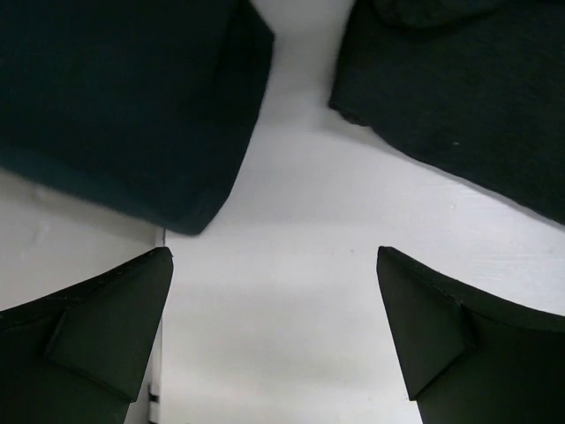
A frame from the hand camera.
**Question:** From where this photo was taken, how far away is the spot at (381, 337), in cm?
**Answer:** 29.4 cm

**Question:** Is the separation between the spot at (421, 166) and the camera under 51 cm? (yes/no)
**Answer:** Yes

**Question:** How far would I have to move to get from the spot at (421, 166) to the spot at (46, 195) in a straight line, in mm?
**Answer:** 328 mm

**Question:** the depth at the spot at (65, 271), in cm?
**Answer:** 31.8 cm

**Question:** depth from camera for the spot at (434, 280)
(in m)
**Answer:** 0.100 m

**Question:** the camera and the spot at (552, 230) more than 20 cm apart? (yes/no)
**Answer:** Yes

